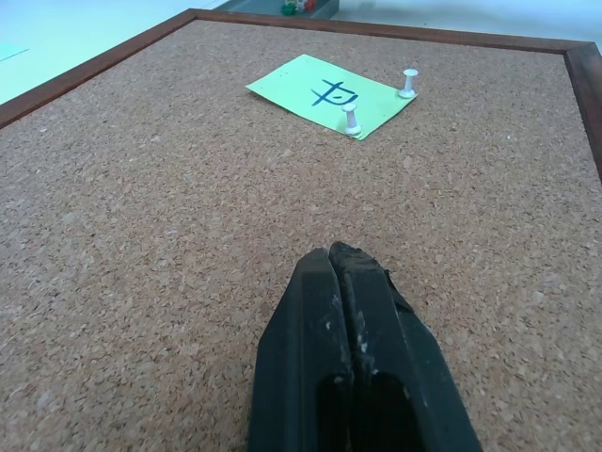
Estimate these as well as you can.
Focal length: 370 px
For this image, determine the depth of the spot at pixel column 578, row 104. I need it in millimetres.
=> 175
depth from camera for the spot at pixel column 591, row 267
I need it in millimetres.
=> 108
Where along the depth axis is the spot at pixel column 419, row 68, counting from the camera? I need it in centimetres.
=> 21.1
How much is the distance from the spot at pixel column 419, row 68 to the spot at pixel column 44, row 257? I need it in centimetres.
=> 20.4
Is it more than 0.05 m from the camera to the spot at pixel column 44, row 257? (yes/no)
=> Yes.
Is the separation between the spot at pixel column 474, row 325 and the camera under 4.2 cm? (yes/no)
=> No.
